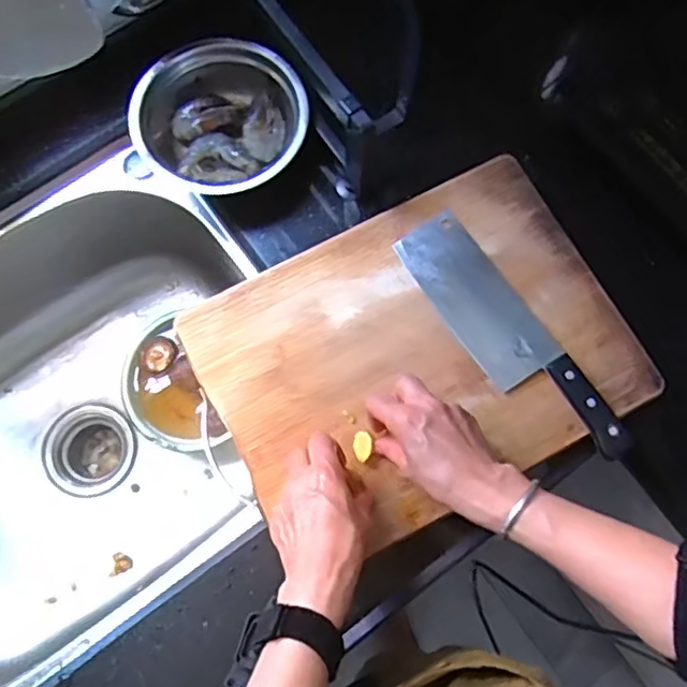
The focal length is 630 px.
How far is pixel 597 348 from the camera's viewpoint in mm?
576

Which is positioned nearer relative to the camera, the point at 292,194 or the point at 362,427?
the point at 362,427

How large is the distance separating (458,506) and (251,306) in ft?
0.865

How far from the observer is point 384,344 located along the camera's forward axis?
22.99 inches

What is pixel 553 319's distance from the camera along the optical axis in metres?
0.584

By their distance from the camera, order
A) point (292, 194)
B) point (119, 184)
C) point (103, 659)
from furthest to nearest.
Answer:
point (292, 194)
point (119, 184)
point (103, 659)

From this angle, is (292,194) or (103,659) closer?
(103,659)

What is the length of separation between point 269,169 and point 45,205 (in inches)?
10.18

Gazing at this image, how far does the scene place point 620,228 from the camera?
62.5 centimetres

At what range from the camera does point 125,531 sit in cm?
75.9

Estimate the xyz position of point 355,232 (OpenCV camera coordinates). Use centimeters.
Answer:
(1.2, -10.6, 60.6)

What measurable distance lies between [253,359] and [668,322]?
1.310 feet

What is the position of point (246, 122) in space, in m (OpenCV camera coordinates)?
(-0.098, -0.222, 0.638)

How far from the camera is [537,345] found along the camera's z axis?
0.577 metres

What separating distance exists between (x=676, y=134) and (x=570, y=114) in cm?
9.7

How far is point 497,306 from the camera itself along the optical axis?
58.9cm

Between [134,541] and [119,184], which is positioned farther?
[134,541]

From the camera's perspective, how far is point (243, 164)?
2.083ft

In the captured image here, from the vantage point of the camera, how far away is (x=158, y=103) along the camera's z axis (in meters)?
0.635

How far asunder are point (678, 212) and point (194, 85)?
0.484m

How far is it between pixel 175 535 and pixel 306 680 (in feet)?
1.435

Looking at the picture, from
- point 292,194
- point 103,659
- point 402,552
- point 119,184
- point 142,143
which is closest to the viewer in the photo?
point 103,659

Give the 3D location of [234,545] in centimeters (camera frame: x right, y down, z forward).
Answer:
(-9.6, 17.8, 56.0)
